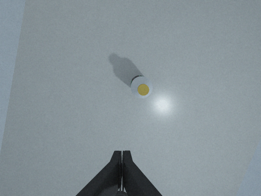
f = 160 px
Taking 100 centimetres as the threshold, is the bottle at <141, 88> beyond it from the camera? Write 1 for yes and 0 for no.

0

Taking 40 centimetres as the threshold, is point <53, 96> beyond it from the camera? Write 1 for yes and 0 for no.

1

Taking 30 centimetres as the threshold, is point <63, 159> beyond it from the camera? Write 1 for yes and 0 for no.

1

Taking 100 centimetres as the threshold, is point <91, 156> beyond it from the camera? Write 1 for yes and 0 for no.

0

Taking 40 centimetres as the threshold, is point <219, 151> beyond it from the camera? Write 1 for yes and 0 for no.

1

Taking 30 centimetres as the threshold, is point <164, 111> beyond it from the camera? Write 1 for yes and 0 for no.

1

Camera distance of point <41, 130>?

Approx. 66.5 centimetres

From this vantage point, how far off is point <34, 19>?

Approx. 59.5 centimetres

